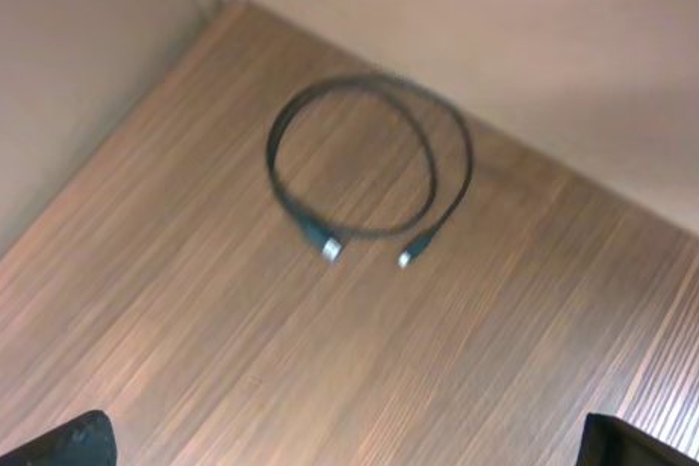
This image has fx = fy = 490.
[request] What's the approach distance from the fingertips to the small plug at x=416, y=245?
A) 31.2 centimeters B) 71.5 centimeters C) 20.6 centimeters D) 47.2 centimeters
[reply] A) 31.2 centimeters
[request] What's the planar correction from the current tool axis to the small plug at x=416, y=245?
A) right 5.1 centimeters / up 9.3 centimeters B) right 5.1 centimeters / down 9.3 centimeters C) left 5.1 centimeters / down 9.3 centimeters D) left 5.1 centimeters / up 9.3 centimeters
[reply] B) right 5.1 centimeters / down 9.3 centimeters
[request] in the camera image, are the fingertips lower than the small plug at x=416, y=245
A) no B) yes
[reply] B) yes
